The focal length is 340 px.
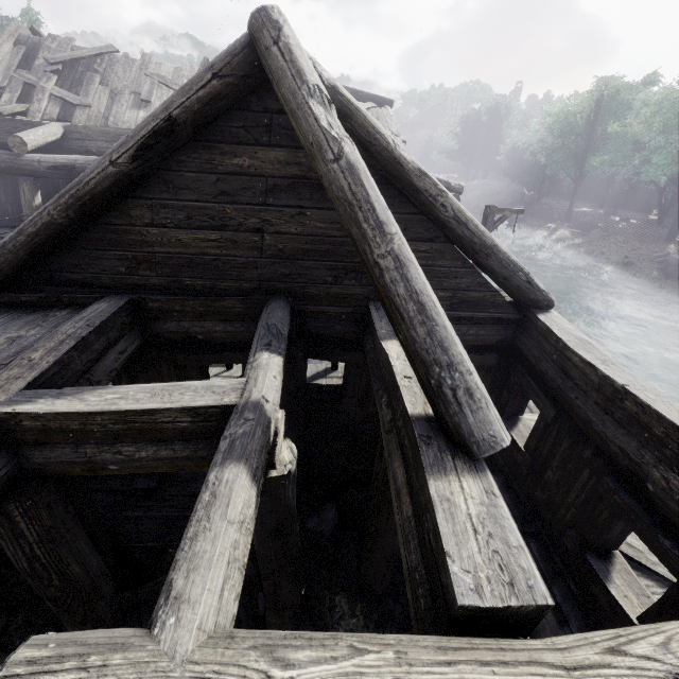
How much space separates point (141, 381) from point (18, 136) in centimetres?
775

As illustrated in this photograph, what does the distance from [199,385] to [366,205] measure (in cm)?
221

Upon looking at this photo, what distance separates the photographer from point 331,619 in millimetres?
5727

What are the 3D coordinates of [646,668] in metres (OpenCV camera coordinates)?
(1.36, 1.46, 1.51)

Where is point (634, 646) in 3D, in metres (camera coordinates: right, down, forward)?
(1.39, 1.44, 1.59)

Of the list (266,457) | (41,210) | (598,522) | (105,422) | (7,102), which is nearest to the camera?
(266,457)

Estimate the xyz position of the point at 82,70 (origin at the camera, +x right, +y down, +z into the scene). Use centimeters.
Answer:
(-908, -949, 1198)

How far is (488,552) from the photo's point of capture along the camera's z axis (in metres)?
1.98

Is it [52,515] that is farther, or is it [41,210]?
[41,210]

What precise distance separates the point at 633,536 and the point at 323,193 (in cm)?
701

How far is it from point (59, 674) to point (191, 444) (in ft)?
5.81

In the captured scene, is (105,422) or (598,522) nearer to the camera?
(105,422)

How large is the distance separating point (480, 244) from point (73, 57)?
15857 millimetres

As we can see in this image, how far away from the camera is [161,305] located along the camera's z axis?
5.01 meters

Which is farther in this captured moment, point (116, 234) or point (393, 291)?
point (116, 234)

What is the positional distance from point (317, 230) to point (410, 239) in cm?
133

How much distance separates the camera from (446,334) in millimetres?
2699

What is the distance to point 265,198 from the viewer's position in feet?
15.0

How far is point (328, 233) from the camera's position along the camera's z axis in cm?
480

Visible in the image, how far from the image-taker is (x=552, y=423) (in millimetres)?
4957

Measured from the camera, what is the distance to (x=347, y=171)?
3002 millimetres

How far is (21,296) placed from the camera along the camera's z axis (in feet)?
15.9

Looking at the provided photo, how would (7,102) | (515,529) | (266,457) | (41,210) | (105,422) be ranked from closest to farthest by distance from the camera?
(515,529) < (266,457) < (105,422) < (41,210) < (7,102)
